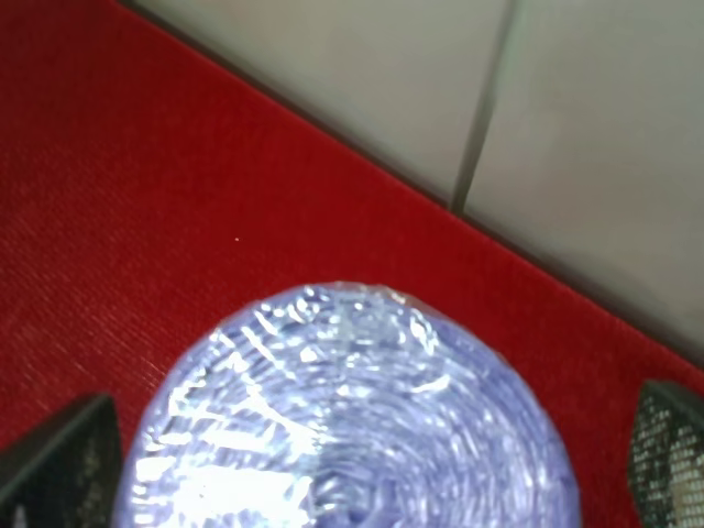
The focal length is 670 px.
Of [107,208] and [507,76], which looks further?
[107,208]

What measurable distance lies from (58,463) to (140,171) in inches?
6.96

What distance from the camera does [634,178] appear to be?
196 millimetres

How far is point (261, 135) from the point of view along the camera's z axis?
25.8 cm

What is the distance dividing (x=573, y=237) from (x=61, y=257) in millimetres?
177

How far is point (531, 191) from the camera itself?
0.752 ft

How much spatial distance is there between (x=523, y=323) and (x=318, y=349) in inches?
5.88

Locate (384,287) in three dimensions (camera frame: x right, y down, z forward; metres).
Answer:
(0.010, 0.008, 0.234)

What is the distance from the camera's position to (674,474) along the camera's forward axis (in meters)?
0.10

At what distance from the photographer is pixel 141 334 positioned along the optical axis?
222 mm

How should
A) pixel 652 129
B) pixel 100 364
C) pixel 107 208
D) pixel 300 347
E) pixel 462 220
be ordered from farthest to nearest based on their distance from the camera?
pixel 462 220, pixel 107 208, pixel 100 364, pixel 652 129, pixel 300 347

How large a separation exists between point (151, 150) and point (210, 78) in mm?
40

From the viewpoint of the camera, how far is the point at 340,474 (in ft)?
0.29

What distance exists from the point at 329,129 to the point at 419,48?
7.2cm

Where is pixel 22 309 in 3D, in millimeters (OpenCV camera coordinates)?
(-110, 15, 224)

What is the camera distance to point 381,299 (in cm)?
9.9

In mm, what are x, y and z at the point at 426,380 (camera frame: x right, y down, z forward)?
(10, 16, 95)

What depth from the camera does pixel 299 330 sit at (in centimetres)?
9.7

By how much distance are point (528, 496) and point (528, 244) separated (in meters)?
0.17

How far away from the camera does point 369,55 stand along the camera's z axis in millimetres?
231

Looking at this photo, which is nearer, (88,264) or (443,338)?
(443,338)

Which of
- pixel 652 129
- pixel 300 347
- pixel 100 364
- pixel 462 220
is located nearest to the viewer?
pixel 300 347

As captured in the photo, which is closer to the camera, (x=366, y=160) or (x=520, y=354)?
(x=520, y=354)
